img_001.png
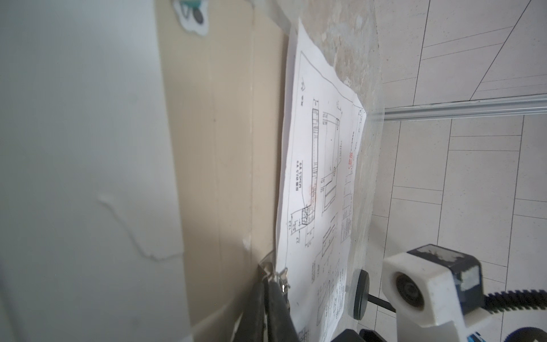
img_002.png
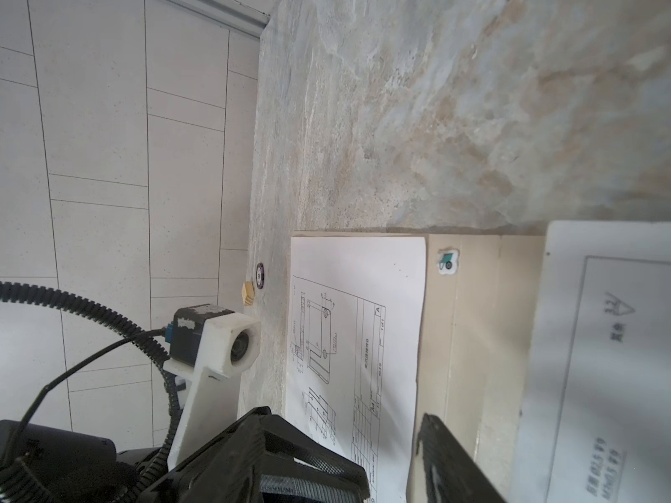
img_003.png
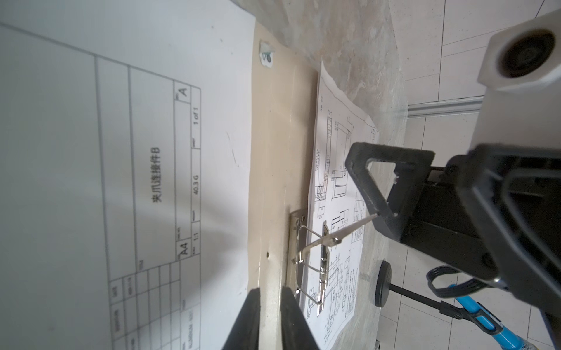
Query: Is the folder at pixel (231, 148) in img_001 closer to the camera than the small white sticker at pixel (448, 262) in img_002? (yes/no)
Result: Yes.
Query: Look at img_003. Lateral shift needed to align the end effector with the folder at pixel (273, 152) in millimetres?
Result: 3 mm right.
